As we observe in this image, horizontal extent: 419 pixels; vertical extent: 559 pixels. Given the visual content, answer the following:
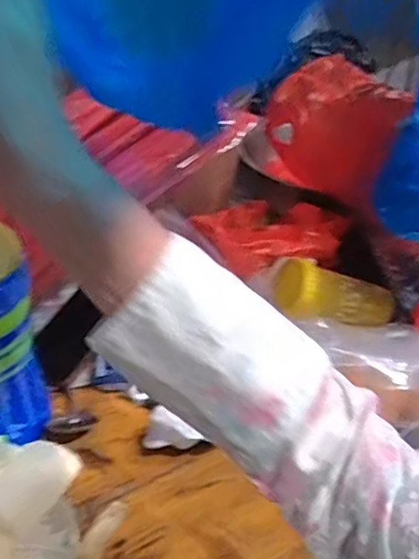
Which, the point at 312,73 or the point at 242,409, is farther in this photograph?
the point at 312,73

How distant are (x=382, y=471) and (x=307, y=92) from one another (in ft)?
2.337

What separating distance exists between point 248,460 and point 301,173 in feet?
2.694

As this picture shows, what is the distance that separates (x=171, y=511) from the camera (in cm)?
50.3

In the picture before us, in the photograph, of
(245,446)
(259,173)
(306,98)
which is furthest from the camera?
(259,173)

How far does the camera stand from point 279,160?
43.27 inches

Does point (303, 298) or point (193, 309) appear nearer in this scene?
point (193, 309)

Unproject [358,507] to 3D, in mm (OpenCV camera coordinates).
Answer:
(80, 122, 288)

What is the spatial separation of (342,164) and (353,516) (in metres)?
0.699

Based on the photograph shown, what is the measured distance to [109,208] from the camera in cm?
26.2

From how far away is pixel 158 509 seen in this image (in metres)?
0.506

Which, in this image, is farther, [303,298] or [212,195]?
[212,195]

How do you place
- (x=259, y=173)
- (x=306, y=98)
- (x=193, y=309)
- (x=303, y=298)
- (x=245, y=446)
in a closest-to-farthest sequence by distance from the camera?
(x=193, y=309)
(x=245, y=446)
(x=303, y=298)
(x=306, y=98)
(x=259, y=173)

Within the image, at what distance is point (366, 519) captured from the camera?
0.283m

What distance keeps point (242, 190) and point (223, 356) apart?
2.585ft

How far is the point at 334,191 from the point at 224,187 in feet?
0.619

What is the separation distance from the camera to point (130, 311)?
0.277 m

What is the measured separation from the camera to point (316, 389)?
0.992 ft

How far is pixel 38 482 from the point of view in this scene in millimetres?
496

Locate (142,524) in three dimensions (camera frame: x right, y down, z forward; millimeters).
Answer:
(-61, 222, 492)

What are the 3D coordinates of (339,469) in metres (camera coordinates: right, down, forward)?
(0.072, 0.105, 0.298)

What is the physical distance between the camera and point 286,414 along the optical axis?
0.295 meters

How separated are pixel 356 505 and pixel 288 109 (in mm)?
739
